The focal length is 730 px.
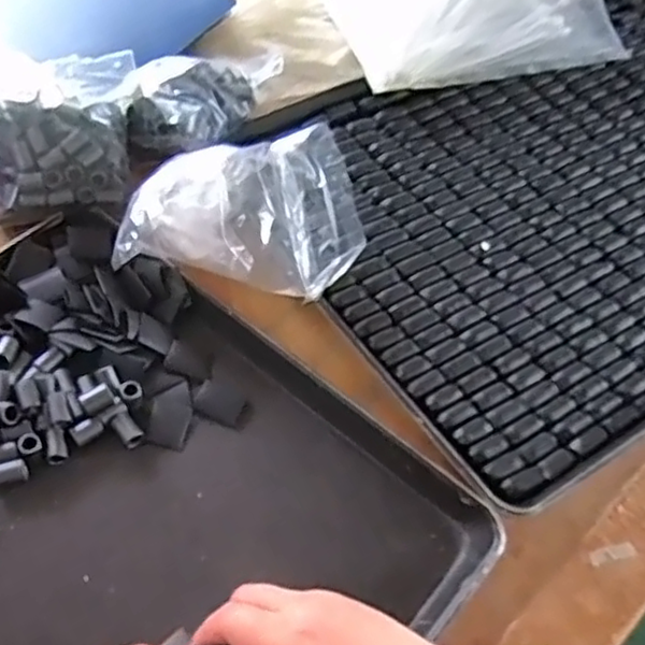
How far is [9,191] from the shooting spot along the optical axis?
53.9cm

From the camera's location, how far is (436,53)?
0.685 metres

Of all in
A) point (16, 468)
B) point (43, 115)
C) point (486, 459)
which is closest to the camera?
point (16, 468)

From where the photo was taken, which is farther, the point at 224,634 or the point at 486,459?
the point at 486,459

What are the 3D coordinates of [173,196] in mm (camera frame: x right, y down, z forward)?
(-106, -89, 517)

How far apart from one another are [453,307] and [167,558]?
28.0 cm

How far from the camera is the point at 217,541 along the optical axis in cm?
43.4

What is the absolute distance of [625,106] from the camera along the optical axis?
736mm

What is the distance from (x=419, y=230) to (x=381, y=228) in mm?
31

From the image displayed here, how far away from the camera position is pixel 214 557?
16.85 inches

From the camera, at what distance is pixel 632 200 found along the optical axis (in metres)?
0.659

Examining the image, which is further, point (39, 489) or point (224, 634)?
point (39, 489)

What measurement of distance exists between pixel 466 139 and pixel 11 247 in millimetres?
402

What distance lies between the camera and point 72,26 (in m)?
0.701

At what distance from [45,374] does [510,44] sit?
51.0 centimetres

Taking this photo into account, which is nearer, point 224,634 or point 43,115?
point 224,634

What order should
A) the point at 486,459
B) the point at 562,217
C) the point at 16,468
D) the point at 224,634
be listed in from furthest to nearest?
the point at 562,217 > the point at 486,459 > the point at 16,468 > the point at 224,634

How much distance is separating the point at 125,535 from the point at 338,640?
158 mm

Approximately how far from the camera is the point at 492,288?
22.87 inches

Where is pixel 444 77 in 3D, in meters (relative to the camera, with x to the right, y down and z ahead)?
(0.105, -0.213, 0.673)

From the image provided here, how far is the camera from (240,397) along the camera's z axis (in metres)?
0.500

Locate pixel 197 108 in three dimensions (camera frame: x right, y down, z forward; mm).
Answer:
(-98, -166, 573)

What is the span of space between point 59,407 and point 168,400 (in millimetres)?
72
